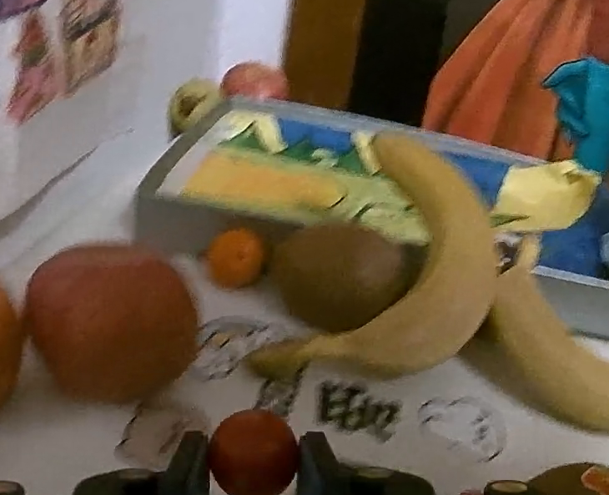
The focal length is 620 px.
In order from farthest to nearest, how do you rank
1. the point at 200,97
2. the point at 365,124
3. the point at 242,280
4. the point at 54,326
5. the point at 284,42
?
the point at 284,42 → the point at 365,124 → the point at 200,97 → the point at 242,280 → the point at 54,326

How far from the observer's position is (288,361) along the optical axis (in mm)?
267

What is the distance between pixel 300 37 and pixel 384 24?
23.3 centimetres

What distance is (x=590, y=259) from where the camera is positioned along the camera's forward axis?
441 millimetres

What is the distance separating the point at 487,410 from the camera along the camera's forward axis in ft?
0.905

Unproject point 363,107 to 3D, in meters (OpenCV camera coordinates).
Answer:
(0.085, -0.200, 0.867)

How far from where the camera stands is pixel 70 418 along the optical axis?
0.729ft

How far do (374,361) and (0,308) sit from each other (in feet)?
0.507

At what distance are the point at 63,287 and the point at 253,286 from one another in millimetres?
134

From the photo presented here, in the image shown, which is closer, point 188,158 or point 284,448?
point 284,448

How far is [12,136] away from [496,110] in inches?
28.15

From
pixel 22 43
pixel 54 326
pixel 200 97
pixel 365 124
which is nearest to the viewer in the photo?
pixel 54 326

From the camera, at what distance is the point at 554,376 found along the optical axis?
26.6cm

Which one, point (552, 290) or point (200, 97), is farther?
point (200, 97)

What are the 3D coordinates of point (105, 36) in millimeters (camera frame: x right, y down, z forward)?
(-123, -136, 362)

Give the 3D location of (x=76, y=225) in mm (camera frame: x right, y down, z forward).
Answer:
(-137, -15, 357)

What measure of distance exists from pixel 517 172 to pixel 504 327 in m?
0.307

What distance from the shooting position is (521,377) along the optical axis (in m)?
0.278

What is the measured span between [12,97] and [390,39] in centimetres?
64.5

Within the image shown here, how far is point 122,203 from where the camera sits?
15.69 inches

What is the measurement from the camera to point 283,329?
0.305m

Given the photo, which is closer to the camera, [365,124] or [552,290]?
[552,290]

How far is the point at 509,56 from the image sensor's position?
2.630 feet
